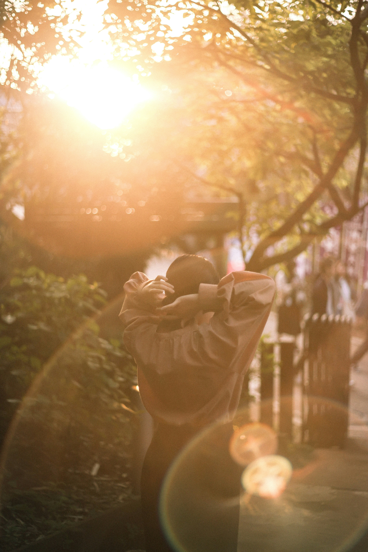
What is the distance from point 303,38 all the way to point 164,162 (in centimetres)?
682

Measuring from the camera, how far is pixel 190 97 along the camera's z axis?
20.6 ft

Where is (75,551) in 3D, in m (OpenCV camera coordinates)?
(-0.64, 1.62, 3.40)

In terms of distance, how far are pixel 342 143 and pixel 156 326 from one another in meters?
3.86

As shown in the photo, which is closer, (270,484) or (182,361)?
(182,361)

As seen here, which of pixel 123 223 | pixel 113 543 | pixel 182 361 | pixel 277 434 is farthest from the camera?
pixel 123 223

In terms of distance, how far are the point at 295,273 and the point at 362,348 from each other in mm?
10353

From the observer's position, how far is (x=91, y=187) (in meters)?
14.1

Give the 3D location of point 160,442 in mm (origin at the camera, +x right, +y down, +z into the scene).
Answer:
(-102, 723, 2504)

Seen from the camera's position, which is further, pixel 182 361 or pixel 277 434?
pixel 277 434

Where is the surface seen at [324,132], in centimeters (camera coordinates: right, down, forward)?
(143, -146, 589)

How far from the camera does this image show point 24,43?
12.5 ft

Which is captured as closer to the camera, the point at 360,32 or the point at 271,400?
the point at 360,32

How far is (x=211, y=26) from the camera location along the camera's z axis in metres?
4.40

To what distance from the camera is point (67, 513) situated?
376cm

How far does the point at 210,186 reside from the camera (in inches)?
295

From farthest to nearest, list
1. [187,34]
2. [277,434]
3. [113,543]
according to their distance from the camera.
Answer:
[277,434] > [187,34] > [113,543]

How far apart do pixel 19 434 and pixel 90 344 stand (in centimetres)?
82

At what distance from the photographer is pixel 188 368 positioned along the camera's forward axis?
92.2 inches

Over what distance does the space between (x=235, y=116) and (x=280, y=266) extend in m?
1.75

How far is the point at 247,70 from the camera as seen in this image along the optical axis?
568 centimetres

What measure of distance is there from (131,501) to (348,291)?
8.91 meters

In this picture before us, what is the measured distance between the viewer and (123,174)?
440 inches
